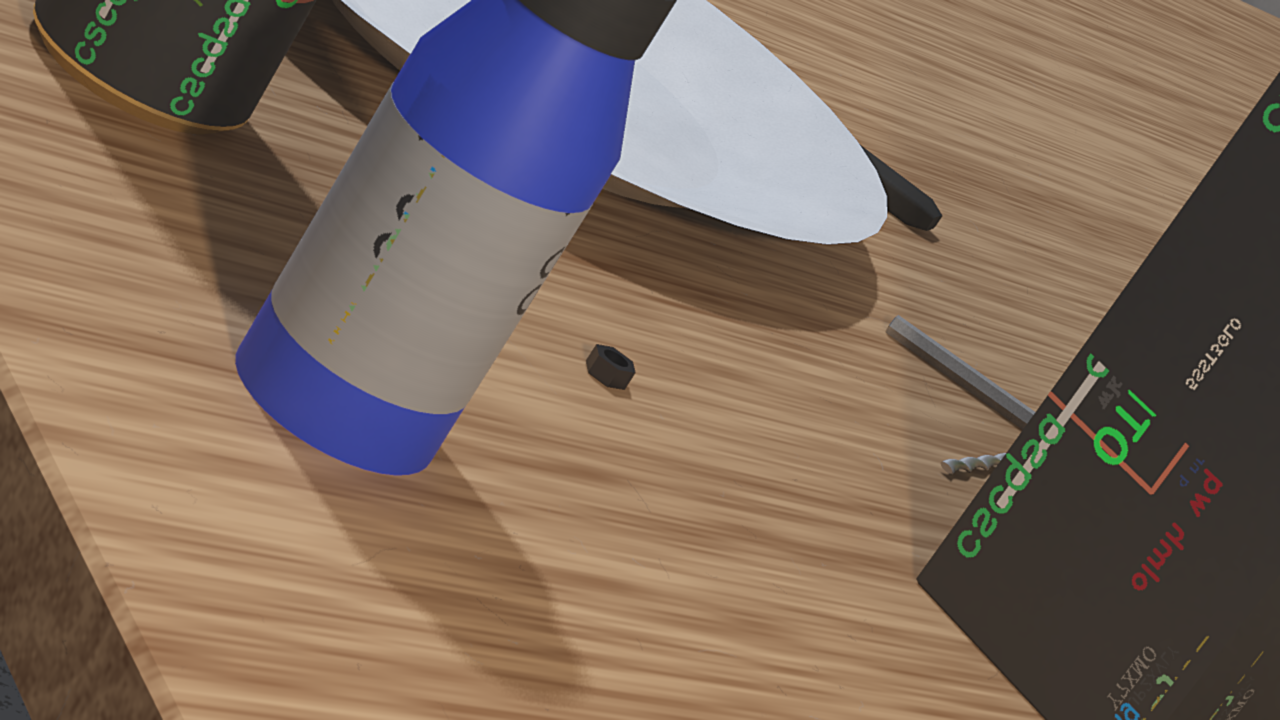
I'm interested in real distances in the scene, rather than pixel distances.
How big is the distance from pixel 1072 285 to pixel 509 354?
34.2cm

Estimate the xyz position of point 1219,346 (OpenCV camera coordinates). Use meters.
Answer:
(0.120, -0.003, 0.587)

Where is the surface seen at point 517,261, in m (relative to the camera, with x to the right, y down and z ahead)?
(-0.022, -0.018, 0.517)

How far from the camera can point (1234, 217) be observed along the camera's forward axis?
0.587 m

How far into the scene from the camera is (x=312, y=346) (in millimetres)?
523

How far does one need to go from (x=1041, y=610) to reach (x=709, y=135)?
0.815 ft

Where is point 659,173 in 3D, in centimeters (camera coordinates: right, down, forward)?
(0.5, -5.0, 76.4)

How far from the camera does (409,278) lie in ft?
1.687

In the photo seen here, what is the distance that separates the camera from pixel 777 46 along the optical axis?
964mm

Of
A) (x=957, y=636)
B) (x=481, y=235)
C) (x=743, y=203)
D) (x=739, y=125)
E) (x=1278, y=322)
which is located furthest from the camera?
(x=739, y=125)

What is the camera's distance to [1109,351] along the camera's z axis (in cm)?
60.4

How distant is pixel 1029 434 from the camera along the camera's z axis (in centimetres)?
61.5

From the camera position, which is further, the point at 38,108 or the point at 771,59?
the point at 771,59

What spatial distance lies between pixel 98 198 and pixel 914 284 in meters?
0.314

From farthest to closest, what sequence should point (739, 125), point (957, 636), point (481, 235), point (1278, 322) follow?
point (739, 125), point (957, 636), point (1278, 322), point (481, 235)

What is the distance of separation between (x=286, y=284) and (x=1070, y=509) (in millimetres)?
182

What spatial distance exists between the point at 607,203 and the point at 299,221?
137mm

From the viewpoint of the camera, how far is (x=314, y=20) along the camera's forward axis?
2.390 feet

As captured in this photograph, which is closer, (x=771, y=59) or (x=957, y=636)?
(x=957, y=636)

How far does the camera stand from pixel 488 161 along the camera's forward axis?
505 mm

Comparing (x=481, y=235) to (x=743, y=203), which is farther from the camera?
(x=743, y=203)

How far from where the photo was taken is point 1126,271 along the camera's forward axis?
965 mm

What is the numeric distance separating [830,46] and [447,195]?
20.19 inches
